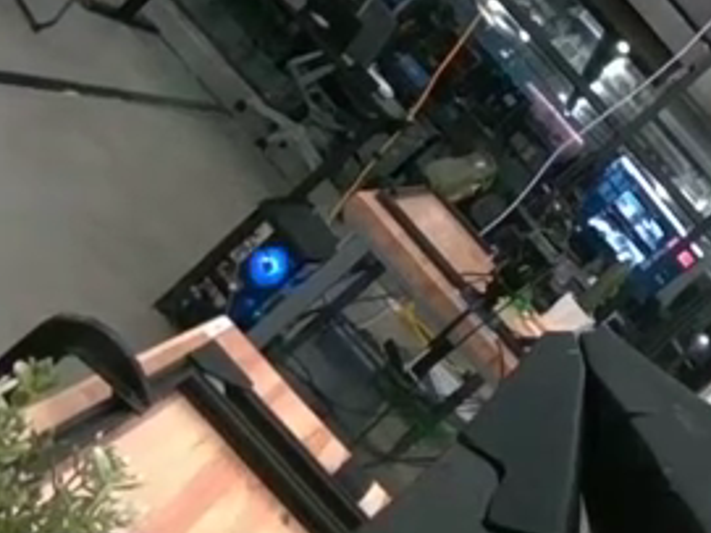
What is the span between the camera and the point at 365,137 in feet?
14.380

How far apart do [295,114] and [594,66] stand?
64.05 inches

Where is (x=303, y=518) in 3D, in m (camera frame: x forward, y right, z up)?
(0.829, -0.045, -0.236)

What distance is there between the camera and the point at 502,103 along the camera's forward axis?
4.146 m

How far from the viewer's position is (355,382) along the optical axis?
3322mm

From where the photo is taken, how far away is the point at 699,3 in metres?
3.880

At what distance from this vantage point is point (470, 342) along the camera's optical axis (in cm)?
205.3

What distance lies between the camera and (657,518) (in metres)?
0.067

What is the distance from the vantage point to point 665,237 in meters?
3.701

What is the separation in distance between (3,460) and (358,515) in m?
0.594

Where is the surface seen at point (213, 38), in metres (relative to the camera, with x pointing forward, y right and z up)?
(4.749, -0.744, 1.242)

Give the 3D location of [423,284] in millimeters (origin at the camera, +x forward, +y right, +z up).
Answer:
(2090, 174, -44)

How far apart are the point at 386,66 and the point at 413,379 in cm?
178.4

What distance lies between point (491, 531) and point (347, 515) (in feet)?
2.664

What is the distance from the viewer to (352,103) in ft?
14.348

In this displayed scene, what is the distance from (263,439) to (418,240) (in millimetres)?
1426

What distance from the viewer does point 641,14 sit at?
3943 millimetres
